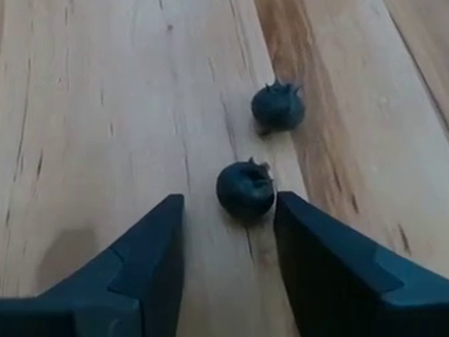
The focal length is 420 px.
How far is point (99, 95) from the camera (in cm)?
13.0
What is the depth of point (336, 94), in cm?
12.7
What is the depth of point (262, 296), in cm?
10.2
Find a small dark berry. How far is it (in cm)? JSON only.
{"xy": [244, 180], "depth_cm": 10.4}
